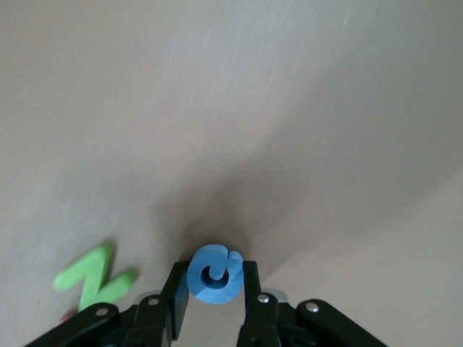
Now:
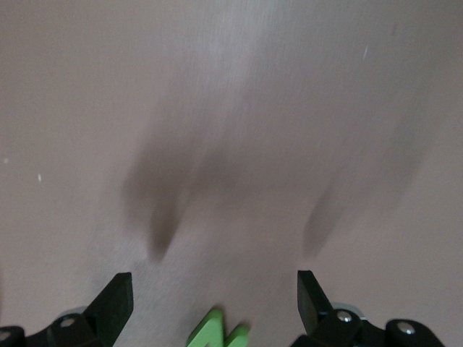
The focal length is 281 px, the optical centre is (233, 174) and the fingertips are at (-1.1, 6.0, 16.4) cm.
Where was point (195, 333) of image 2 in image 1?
[75, 262]
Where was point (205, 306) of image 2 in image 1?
[96, 236]
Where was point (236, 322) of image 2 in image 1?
[125, 263]
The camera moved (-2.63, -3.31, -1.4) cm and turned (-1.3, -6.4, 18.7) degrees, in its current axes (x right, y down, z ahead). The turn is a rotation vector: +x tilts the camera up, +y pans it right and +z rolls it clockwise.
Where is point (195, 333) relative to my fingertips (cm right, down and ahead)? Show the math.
Same point in image 1: (75, 262)
Lens distortion: small
Without the rotation = (75, 262) rotated by (1.3, 6.4, -18.7) degrees = (147, 290)
Parallax in x = 147 - 195 = -48 px
Pixels from centre = 147 - 233 = -86 px
Depth = (focal length * move right - pixels from centre * move ahead) / parallax = (281 * (-2.63) - (-86) * (-1.4)) / (-48) = (-739.03 - 120.4) / (-48) = -859.43 / (-48) = 17.9 cm
Right of the camera = (x - centre x) * depth / focal length = (195 - 233) * 17.9 / 281 = -2.4 cm
Down from the camera = (y - centre y) * depth / focal length = (333 - 174) * 17.9 / 281 = 10.1 cm
Offset = (right, down, depth) - fingertips = (-2.4, 10.1, 17.9) - (-1.1, 6.0, 16.4) = (-1.3, 4.1, 1.5) cm
Between the fingers? no
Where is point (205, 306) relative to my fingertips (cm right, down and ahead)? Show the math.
Same point in image 1: (96, 236)
Lens distortion: small
Without the rotation = (96, 236) rotated by (1.3, 6.4, -18.7) degrees = (157, 261)
Parallax in x = 157 - 205 = -48 px
Pixels from centre = 157 - 233 = -76 px
Depth = (focal length * move right - pixels from centre * move ahead) / parallax = (281 * (-2.63) - (-76) * (-1.4)) / (-48) = (-739.03 - 106.4) / (-48) = -845.43 / (-48) = 17.6 cm
Right of the camera = (x - centre x) * depth / focal length = (205 - 233) * 17.6 / 281 = -1.8 cm
Down from the camera = (y - centre y) * depth / focal length = (306 - 174) * 17.6 / 281 = 8.3 cm
Offset = (right, down, depth) - fingertips = (-1.8, 8.3, 17.6) - (-1.1, 6.0, 16.4) = (-0.7, 2.3, 1.2) cm
Between the fingers? no
